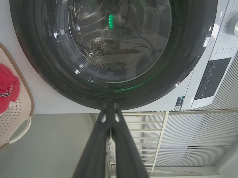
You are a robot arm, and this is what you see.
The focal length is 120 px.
What's the depth to the surface at x=15, y=84? (Unit: mm) Reply in plain English.
Roughly 337 millimeters.

Estimate how far the surface at x=199, y=20 lies from the basket near x=26, y=103 in the physical scene. (Unit: mm) Reply in plain English.
Roughly 561 millimeters.

How far from the camera would you say the surface at x=199, y=20 is? (Unit: mm) Reply in plain English.
Estimated at 262 millimeters.

At what distance from the camera does the basket near x=26, y=103 appear? (Unit: mm) Reply in plain English.
402 millimeters.

Say which is more distant from the camera: the surface at x=29, y=22 or the surface at x=53, y=67. Reply in plain English.
I'd go with the surface at x=53, y=67.

